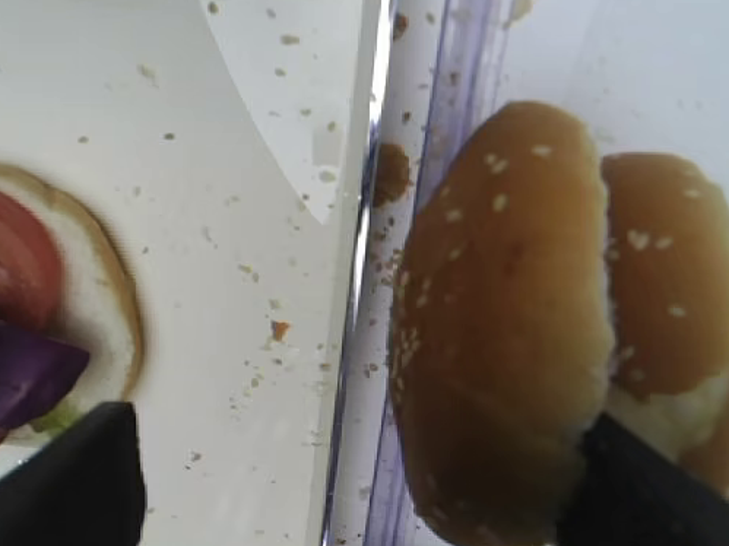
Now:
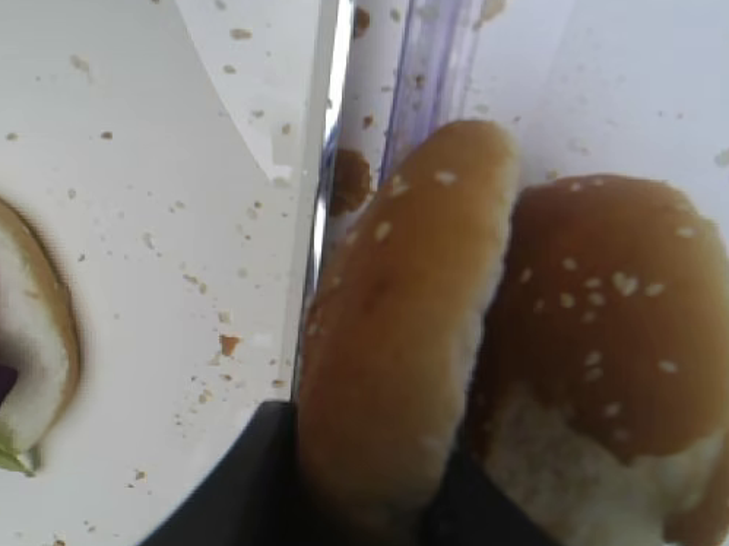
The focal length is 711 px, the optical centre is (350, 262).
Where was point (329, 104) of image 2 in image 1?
[373, 99]
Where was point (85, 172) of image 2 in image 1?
[149, 171]
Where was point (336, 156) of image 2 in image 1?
[379, 150]
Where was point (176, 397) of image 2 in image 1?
[230, 381]
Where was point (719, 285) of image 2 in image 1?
[725, 238]
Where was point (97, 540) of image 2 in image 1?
[159, 522]
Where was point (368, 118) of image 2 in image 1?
[407, 114]
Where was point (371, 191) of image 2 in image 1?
[411, 183]
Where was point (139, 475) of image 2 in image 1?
[196, 457]
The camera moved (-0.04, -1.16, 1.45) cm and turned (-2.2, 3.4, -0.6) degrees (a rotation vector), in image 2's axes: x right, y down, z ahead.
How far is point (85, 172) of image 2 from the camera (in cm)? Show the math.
In image 1: (149, 171)
Lens distortion: small
Without the rotation = (149, 171) rotated by (2.2, -3.4, 0.6) degrees = (102, 139)
Disparity in y = 139 − 172 = -33 px
Pixels from centre = 139 − 262 = -123 px
Depth = (focal length × move down − pixels from centre × move ahead) / disparity = (711 × (-1.16) − (-123) × 1.45) / (-33) = (-824.76 − (-178.35)) / (-33) = -646.41 / (-33) = 19.6 cm
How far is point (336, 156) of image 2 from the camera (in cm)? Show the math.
In image 1: (379, 150)
Lens distortion: small
Without the rotation = (379, 150) rotated by (2.2, -3.4, 0.6) degrees = (338, 122)
Disparity in y = 122 − 156 = -34 px
Pixels from centre = 122 − 262 = -140 px
Depth = (focal length × move down − pixels from centre × move ahead) / disparity = (711 × (-1.16) − (-140) × 1.45) / (-34) = (-824.76 − (-203)) / (-34) = -621.76 / (-34) = 18.3 cm
